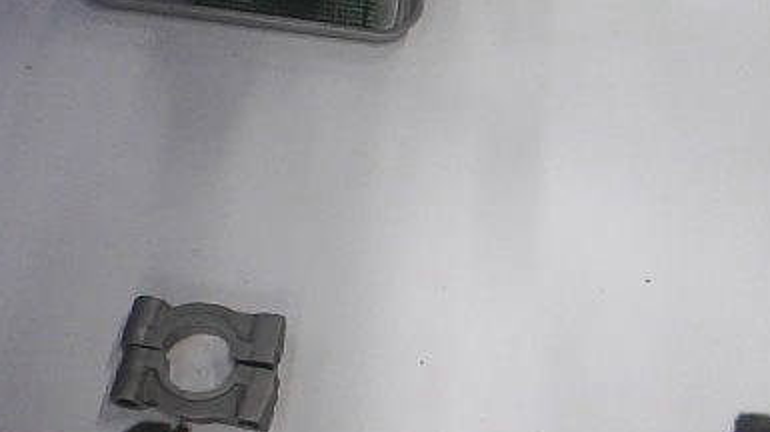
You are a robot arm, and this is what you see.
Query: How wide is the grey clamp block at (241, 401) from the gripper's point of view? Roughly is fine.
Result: about 5 cm
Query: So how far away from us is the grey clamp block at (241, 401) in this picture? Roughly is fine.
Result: about 33 cm
